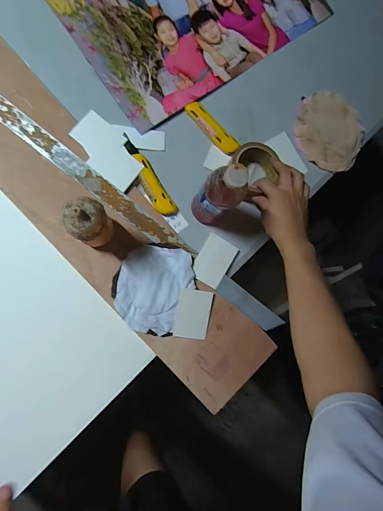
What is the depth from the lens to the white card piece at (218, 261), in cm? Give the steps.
Edge pixels: (226, 240), (201, 282)
Physical span across the view ≈ 9.2 cm
Apparent span = sqrt((226 - 201)^2 + (282 - 240)^2) = 49 px
Focal length ≈ 310 px
Depth = focal length * physical span / apparent span = 310 * 9.2 / 49 = 58.2 cm
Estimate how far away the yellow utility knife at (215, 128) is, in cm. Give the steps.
Edge pixels: (188, 104), (235, 152)
Physical span across the view ≈ 13.2 cm
Apparent span = sqrt((235 - 188)^2 + (152 - 104)^2) = 67 px
Depth = focal length * physical span / apparent span = 310 * 13.2 / 67 = 61.1 cm
